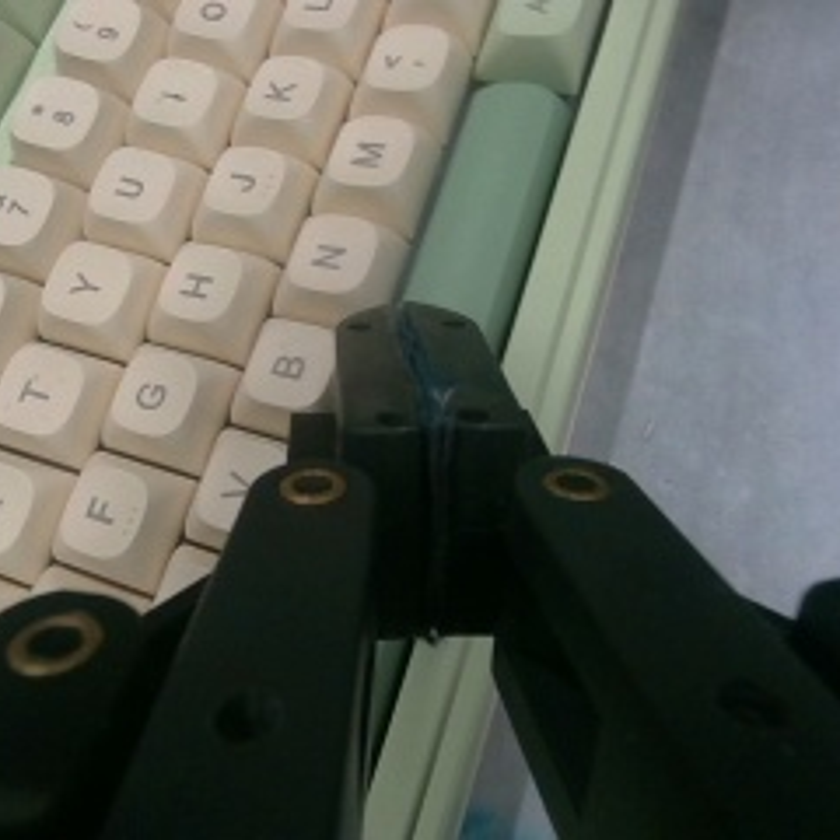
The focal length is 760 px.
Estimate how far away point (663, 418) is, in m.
0.13
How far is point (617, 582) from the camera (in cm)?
6.4
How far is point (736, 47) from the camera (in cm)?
14.7
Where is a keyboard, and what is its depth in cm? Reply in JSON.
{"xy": [152, 180], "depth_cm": 12.7}
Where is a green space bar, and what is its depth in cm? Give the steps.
Location: (477, 246)
Opposite edges: (437, 193), (537, 225)
Size in the image = √((537 − 437)² + (225 − 193)²) = 105 px
True size ≈ 1.6 cm
Depth = focal length × true size / size in the image = 760 × 1.6 / 105 = 11.6 cm
